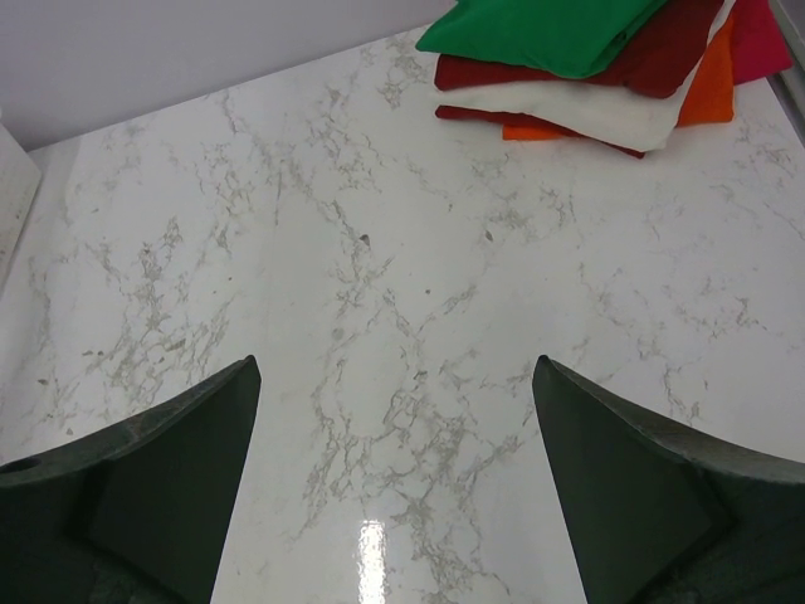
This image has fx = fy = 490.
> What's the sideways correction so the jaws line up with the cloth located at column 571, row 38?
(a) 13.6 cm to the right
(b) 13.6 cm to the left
a
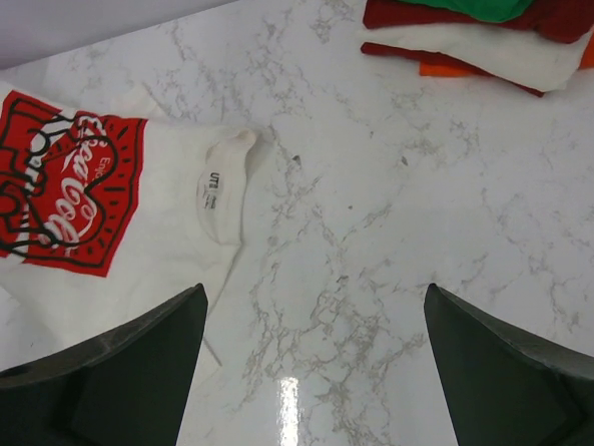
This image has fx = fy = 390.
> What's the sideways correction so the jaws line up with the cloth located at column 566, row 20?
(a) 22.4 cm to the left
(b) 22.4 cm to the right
b
